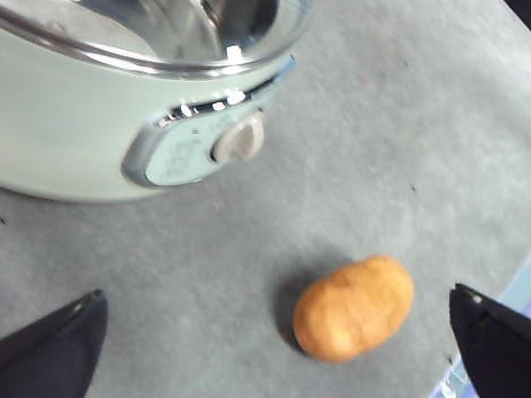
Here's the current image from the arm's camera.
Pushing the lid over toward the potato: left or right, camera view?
Right
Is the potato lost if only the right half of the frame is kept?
No
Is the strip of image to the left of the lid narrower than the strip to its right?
Yes
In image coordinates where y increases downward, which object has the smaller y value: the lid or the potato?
The lid
